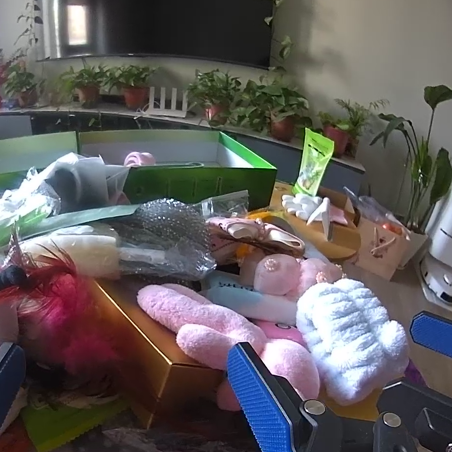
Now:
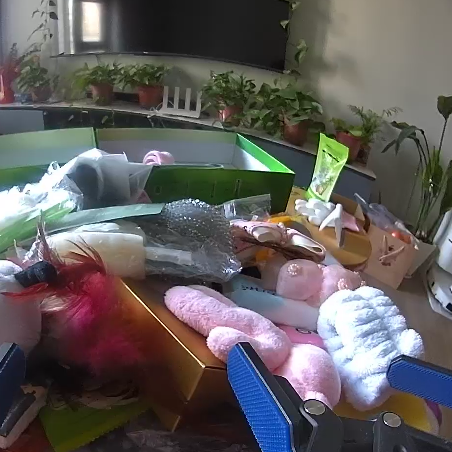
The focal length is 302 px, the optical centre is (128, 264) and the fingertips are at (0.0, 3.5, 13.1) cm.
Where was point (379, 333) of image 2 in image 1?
[358, 326]
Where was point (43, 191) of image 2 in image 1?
[22, 197]
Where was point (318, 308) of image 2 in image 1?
[296, 302]
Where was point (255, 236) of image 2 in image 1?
[230, 233]
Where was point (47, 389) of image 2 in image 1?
[26, 389]
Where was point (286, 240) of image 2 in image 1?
[264, 235]
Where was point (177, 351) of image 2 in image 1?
[147, 349]
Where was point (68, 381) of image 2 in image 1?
[47, 381]
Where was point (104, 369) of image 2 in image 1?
[80, 368]
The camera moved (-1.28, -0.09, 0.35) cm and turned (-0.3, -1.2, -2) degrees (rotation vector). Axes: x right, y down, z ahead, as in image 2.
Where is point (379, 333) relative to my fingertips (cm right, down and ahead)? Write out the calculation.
Same point in image 1: (358, 326)
Lens distortion: too large to triangulate
Estimated depth ≈ 12.6 cm
Right of the camera ≈ 14.5 cm
Down from the camera ≈ 4.0 cm
From the fingertips = (right, down, depth) - fingertips = (14.5, 4.0, 12.6) - (0.0, 3.5, 13.1) = (14.5, 0.5, -0.5) cm
Between the fingers? no
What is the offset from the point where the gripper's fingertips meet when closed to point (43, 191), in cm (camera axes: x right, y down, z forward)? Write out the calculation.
Same point in image 1: (22, 197)
Lens distortion: too large to triangulate
Estimated depth ≈ 25.4 cm
Right of the camera ≈ -7.5 cm
Down from the camera ≈ -6.4 cm
From the fingertips = (right, down, depth) - fingertips = (-7.5, -6.4, 25.4) - (0.0, 3.5, 13.1) = (-7.5, -9.9, 12.3) cm
Between the fingers? no
